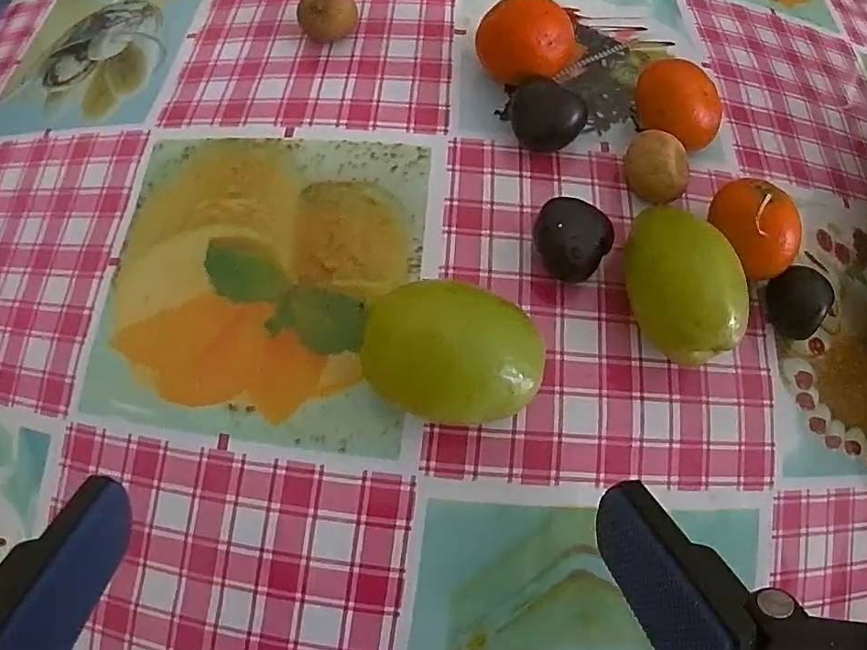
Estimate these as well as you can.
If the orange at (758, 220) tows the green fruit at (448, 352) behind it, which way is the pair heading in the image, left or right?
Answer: right
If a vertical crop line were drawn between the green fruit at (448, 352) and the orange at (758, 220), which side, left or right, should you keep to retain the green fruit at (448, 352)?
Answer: left
